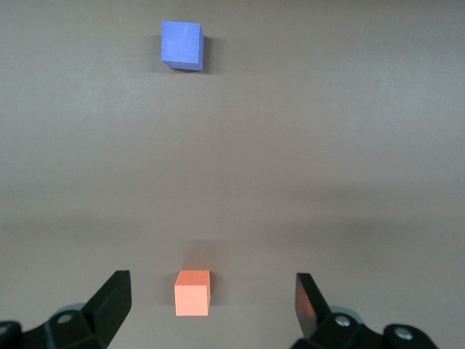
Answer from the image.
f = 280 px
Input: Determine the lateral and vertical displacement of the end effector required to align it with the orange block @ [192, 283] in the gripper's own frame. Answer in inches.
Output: 2.5 in left and 7.3 in down.
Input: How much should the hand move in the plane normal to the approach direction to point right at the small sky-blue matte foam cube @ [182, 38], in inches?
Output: 2.7 in left and 9.6 in up.
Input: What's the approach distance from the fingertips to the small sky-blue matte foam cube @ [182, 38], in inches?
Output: Approx. 12.3 in.
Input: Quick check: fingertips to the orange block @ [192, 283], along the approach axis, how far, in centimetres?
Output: Approx. 35.0 cm.
